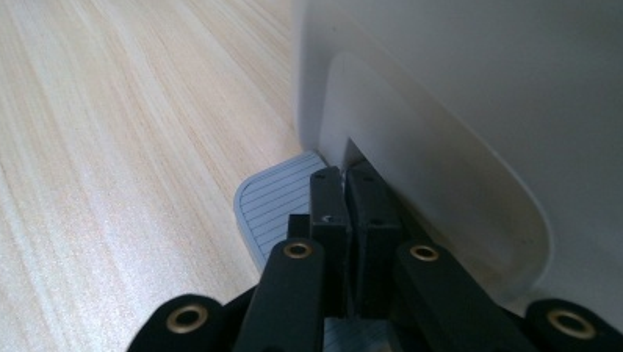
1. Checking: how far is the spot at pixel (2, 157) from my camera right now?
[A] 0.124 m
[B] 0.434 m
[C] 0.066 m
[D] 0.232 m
[A]
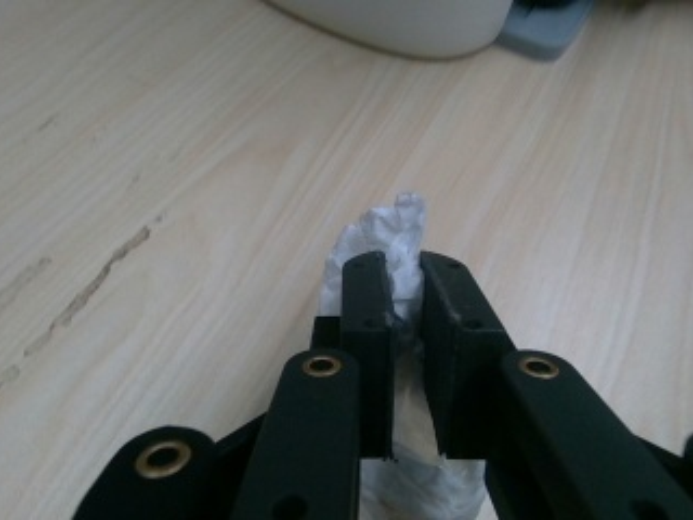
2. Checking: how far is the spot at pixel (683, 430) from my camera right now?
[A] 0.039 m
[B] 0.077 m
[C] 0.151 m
[C]
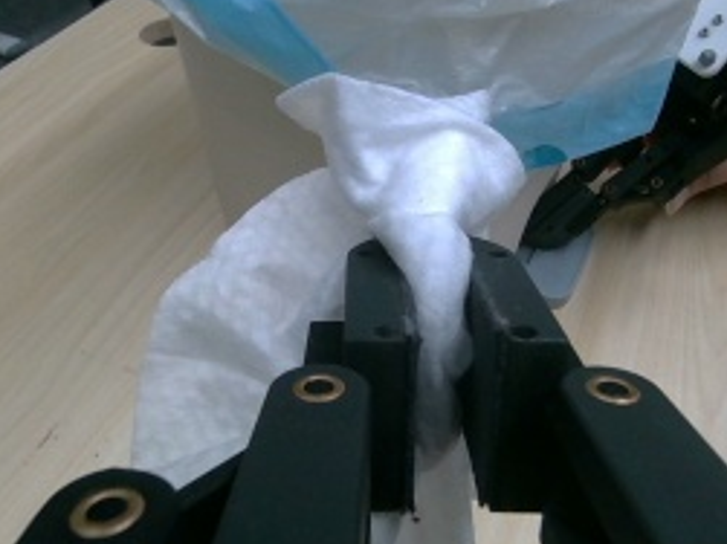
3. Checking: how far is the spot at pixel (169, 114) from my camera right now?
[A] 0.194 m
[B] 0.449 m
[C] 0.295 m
[B]
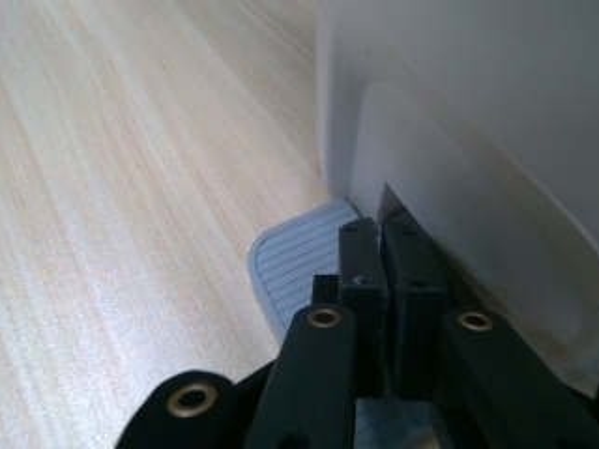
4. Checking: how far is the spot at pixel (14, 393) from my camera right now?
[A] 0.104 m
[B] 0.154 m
[A]
